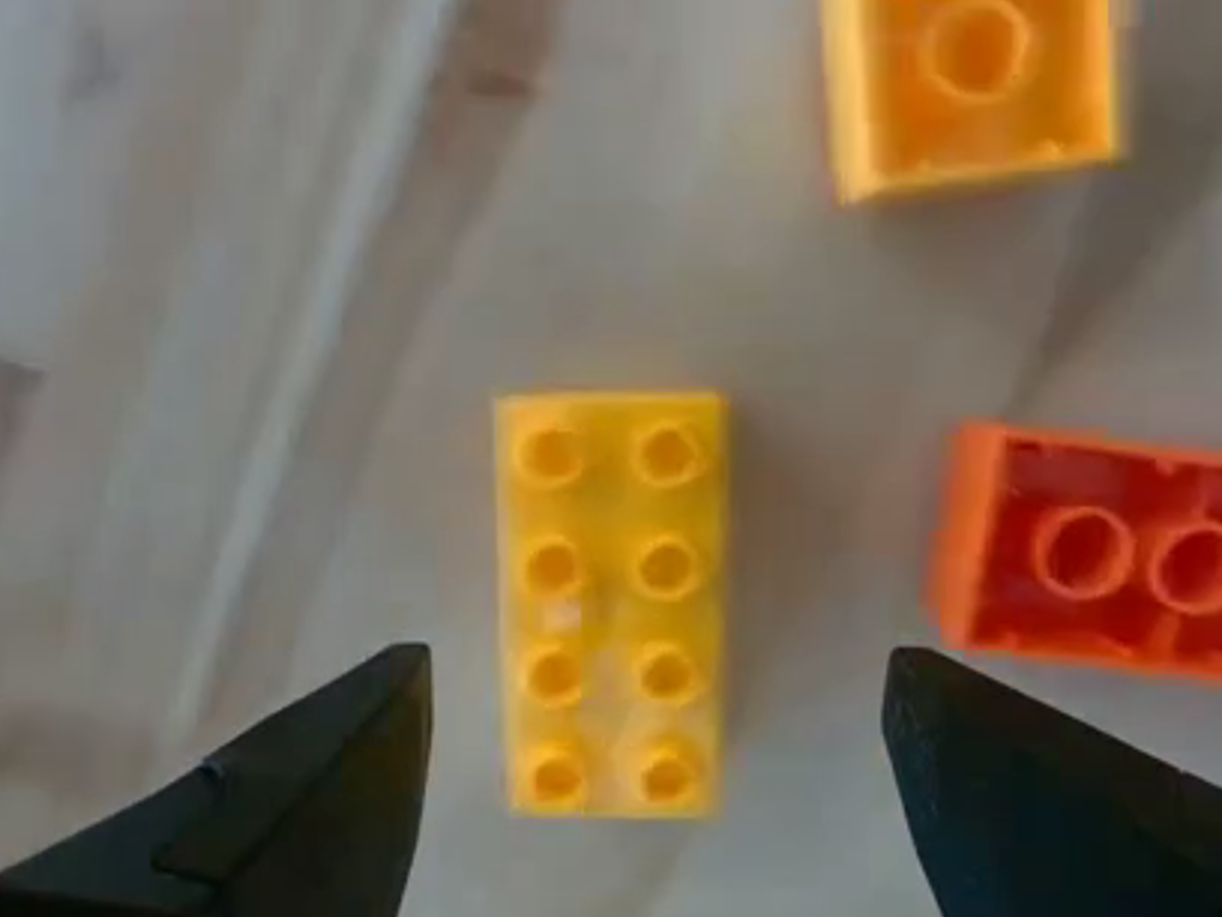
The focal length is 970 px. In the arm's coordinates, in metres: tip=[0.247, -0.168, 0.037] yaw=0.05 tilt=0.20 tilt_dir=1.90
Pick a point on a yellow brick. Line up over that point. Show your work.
Yellow brick: pixel (612, 597)
Going straight down, the gripper lands at: (670, 624)
Offset right in the image: about -0.008 m
Offset up in the image: about 0.003 m
Image right, in the arm's axes = (cos(yaw), sin(yaw)) = (cos(0.05), sin(0.05)) = (0.999, 0.050)
Image up, in the arm's axes = (-sin(yaw), cos(yaw)) = (-0.050, 0.999)
Move = offset right * image right + offset up * image up = -0.008 * (0.999, 0.050) + 0.003 * (-0.050, 0.999) = (-0.008, 0.003) m
New position = tip + move = (0.247, -0.168) + (-0.008, 0.003) = (0.239, -0.165) m
Distance to move = sqrt((-0.008)^2 + 0.003^2) = 0.009 m
Already lined up (within 0.02 m)? 0.009 < 0.02, so yes
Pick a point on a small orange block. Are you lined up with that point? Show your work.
Small orange block: pixel (971, 79)
Going straight down, the gripper lands at: (670, 624)
Offset right in the image: about 0.039 m
Offset up in the image: about 0.074 m
Image right, in the arm's axes = (cos(yaw), sin(yaw)) = (cos(0.05), sin(0.05)) = (0.999, 0.050)
Image up, in the arm's axes = (-sin(yaw), cos(yaw)) = (-0.050, 0.999)
Move = offset right * image right + offset up * image up = 0.039 * (0.999, 0.050) + 0.074 * (-0.050, 0.999) = (0.035, 0.076) m
New position = tip + move = (0.247, -0.168) + (0.035, 0.076) = (0.282, -0.092) m
Distance to move = sqrt(0.035^2 + 0.076^2) = 0.084 m
Lined up (within 0.02 m)? 0.084 >= 0.02, so no
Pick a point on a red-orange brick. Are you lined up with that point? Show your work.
Red-orange brick: pixel (1196, 564)
Going straight down, the gripper lands at: (670, 624)
Offset right in the image: about 0.075 m
Offset up in the image: about 0.009 m
Image right, in the arm's axes = (cos(yaw), sin(yaw)) = (cos(0.05), sin(0.05)) = (0.999, 0.050)
Image up, in the arm's axes = (-sin(yaw), cos(yaw)) = (-0.050, 0.999)
Move = offset right * image right + offset up * image up = 0.075 * (0.999, 0.050) + 0.009 * (-0.050, 0.999) = (0.074, 0.013) m
New position = tip + move = (0.247, -0.168) + (0.074, 0.013) = (0.321, -0.155) m
Distance to move = sqrt(0.074^2 + 0.013^2) = 0.075 m
Lined up (within 0.02 m)? 0.075 >= 0.02, so no
